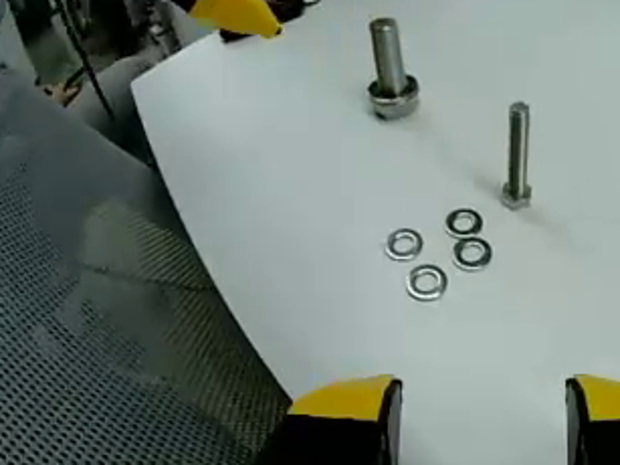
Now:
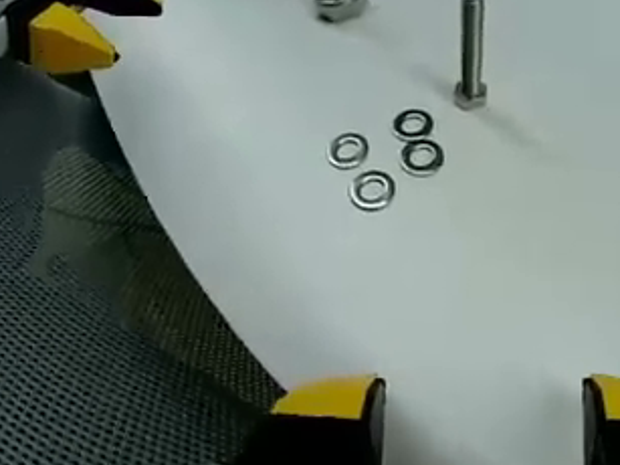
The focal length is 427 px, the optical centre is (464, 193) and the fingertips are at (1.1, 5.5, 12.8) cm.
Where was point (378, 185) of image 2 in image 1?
[431, 277]
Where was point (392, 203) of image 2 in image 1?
[445, 295]
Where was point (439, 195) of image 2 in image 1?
[488, 288]
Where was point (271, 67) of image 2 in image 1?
[329, 160]
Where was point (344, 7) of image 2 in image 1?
[397, 106]
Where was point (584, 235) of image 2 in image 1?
[619, 323]
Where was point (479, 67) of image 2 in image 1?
[525, 172]
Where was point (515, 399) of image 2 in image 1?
[526, 442]
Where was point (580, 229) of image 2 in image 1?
[615, 317]
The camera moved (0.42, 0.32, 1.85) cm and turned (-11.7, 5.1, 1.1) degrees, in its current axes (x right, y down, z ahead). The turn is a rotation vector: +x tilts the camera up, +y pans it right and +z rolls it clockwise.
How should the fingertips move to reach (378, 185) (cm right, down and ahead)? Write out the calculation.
In image 1: (431, 277)
Lens distortion: small
Corrected for the turn = (431, 277) rotated by (11.7, -5.1, -1.1) degrees = (394, 190)
Shift in x = 394 - 378 = 16 px
Pixels from centre = 394 - 464 = -70 px
Depth = (focal length * move right - pixels from centre * move ahead) / shift = (427 * 0.42 - (-70) * 1.85) / 16 = (179.34 - (-129.5)) / 16 = 308.84 / 16 = 19.3 cm
Right of the camera = (x - centre x) * depth / focal length = (378 - 464) * 19.3 / 427 = -3.9 cm
Down from the camera = (y - centre y) * depth / focal length = (185 - 193) * 19.3 / 427 = -0.4 cm
From the fingertips = (right, down, depth) - fingertips = (-3.9, -0.4, 19.3) - (1.1, 5.5, 12.8) = (-5.0, -5.9, 6.5) cm
Would closing now pinch that exact spot? no
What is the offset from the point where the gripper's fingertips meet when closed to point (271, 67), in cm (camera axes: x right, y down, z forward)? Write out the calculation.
In image 1: (329, 160)
Lens distortion: too large to triangulate
Depth by eye ~ 22.9 cm
Right of the camera ~ -11.6 cm
Down from the camera ~ -7.5 cm
From the fingertips = (right, down, depth) - fingertips = (-11.6, -7.5, 22.9) - (1.1, 5.5, 12.8) = (-12.7, -13.0, 10.1) cm
Would closing now pinch that exact spot? no
